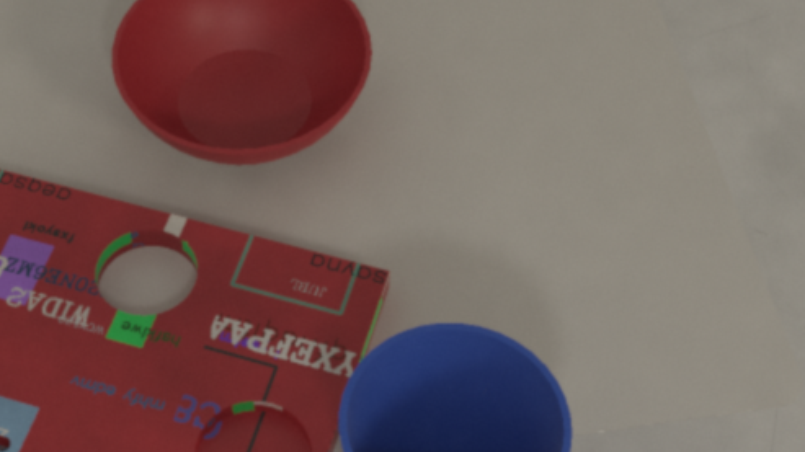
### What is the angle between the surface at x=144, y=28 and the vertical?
approximately 25°

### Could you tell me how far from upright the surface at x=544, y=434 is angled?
approximately 7°

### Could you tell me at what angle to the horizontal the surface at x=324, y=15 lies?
approximately 62°

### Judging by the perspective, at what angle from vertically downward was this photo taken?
approximately 35°

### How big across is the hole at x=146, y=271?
approximately 5 centimeters

